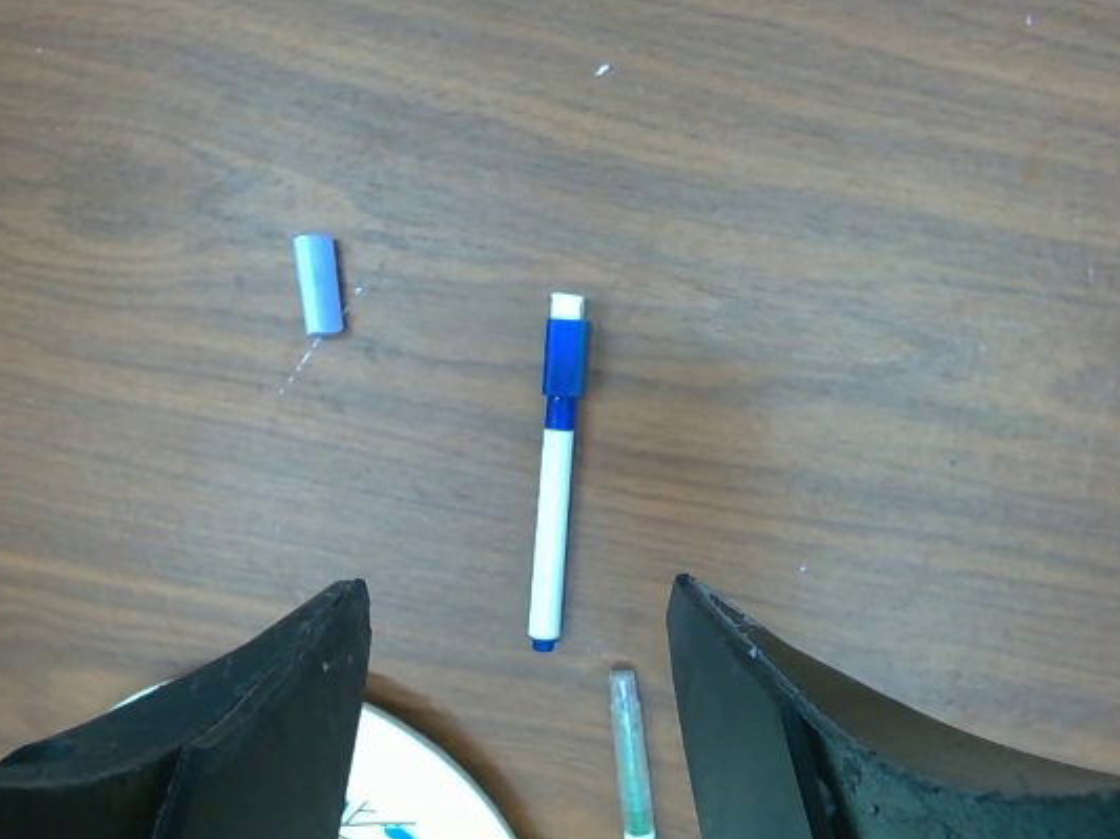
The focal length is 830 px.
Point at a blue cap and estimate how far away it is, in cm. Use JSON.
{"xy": [318, 253], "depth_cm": 25.7}
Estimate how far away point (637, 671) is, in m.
0.27
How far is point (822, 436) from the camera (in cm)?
24.5
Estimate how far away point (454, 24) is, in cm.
24.7
